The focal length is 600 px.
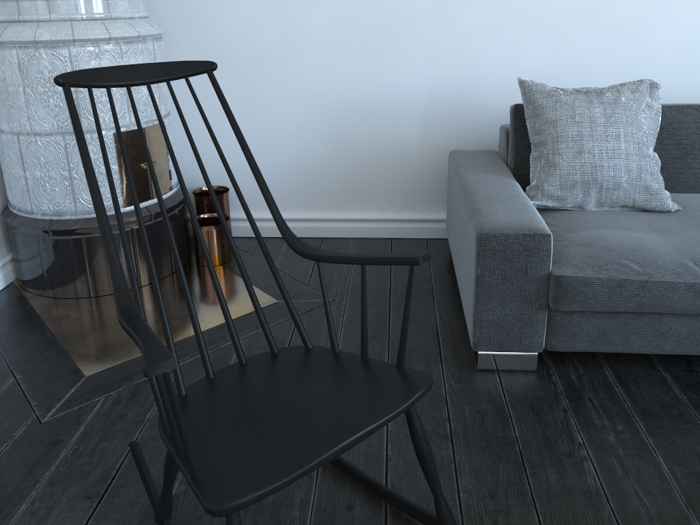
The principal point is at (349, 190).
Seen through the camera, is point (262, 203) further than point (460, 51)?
Yes

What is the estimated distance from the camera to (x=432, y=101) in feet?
9.23

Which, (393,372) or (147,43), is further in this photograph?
(147,43)

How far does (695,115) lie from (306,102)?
5.41 ft

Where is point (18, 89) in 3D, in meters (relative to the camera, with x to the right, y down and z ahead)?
(-1.23, -0.37, 2.23)

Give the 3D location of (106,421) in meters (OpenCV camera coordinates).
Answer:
(-0.70, 0.66, 1.73)

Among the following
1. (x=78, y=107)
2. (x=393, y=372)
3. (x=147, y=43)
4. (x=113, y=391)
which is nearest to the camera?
(x=393, y=372)

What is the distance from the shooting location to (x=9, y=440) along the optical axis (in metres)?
1.66

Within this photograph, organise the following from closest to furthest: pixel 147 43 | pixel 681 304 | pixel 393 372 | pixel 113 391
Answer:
1. pixel 393 372
2. pixel 681 304
3. pixel 113 391
4. pixel 147 43

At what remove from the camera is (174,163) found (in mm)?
1448

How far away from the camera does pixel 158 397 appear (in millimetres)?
1148

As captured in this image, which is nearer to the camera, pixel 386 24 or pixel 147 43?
pixel 147 43

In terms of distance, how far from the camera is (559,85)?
9.01 ft

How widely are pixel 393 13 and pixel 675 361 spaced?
1.77 m

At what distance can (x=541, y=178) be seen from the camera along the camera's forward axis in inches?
86.7

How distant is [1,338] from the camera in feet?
7.14

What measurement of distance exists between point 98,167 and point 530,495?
6.16 ft

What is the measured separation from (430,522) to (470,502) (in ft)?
0.47

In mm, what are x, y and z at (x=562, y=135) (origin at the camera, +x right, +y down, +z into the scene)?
(767, -201, 2174)

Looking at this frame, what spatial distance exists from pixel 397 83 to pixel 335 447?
201cm

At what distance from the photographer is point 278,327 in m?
2.21

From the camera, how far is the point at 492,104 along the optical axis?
279 centimetres

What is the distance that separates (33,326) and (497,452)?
1726 millimetres
